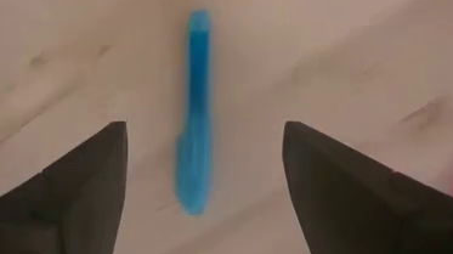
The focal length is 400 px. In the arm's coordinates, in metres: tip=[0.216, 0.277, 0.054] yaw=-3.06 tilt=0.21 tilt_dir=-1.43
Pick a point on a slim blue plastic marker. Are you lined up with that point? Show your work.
Slim blue plastic marker: pixel (194, 144)
Going straight down, the gripper lands at: (198, 91)
Error right in the image ≈ -0.001 m
Error up in the image ≈ -0.025 m
Image right, in the arm's axes = (cos(yaw), sin(yaw)) = (cos(-3.06), sin(-3.06)) = (-0.997, -0.082)
Image up, in the arm's axes = (-sin(yaw), cos(yaw)) = (0.082, -0.997)
Move = error right × image right + error up × image up = -0.001 × (-0.997, -0.082) + (-0.025) × (0.082, -0.997) = (-0.001, 0.025) m
Target = tip + move = (0.216, 0.277) + (-0.001, 0.025) = (0.215, 0.302) m
Distance to move = √((-0.001)² + 0.025²) = 0.025 m
Lined up (within 0.02 m)? 0.025 ≥ 0.02, so no
